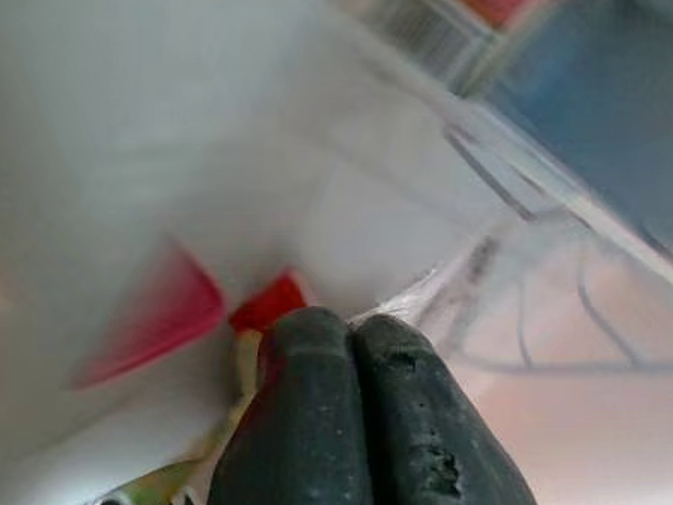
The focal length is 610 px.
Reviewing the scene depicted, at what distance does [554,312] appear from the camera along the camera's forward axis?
1.177 ft

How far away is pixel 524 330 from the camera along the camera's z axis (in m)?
0.37

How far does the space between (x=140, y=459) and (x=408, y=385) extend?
189mm

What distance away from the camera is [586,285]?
1.133 feet

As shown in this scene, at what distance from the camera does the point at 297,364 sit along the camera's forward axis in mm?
72

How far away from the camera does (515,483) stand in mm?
63

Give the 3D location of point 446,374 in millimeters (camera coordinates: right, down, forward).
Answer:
(13, 15, 75)

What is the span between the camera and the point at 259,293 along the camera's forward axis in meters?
0.26

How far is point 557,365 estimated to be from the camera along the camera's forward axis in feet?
1.18

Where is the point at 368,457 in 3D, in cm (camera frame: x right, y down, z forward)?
(0.3, 2.2, 6.5)

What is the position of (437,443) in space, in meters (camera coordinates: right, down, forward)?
(0.010, 0.020, 0.062)

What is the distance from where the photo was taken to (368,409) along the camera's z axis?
71mm

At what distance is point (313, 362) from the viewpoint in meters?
0.07
